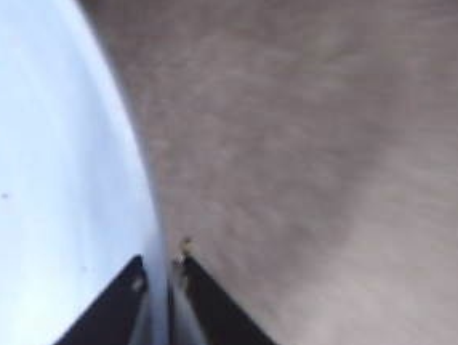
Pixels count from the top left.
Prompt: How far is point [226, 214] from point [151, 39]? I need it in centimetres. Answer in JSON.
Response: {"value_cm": 5.7}

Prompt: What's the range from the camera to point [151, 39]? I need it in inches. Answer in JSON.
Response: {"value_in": 8.5}

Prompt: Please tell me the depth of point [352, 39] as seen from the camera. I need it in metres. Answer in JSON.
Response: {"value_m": 0.208}

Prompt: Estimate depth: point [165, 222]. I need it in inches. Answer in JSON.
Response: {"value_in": 8.7}

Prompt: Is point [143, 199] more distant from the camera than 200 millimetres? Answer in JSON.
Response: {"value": false}

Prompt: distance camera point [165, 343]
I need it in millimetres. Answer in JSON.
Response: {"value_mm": 123}

